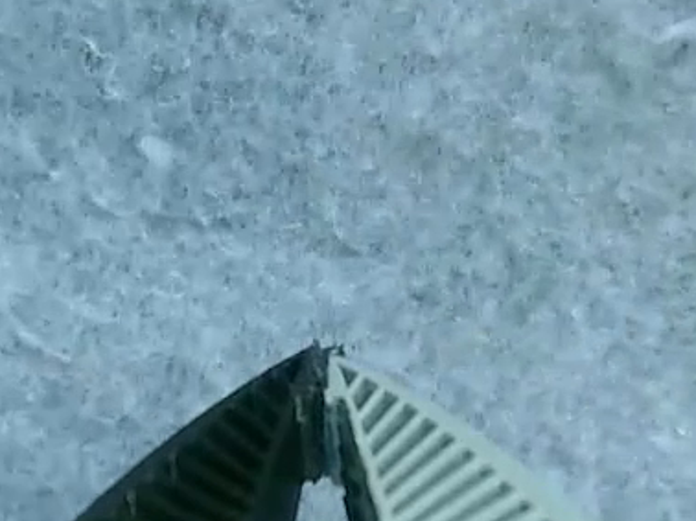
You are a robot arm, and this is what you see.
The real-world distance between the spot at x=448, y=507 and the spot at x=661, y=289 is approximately 0.073m.
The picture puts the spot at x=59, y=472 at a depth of 0.154m.
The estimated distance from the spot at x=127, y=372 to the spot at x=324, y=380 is 0.045m.
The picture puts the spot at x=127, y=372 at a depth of 0.150m.
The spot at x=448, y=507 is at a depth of 0.092m.
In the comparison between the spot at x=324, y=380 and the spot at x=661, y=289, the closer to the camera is the spot at x=324, y=380.
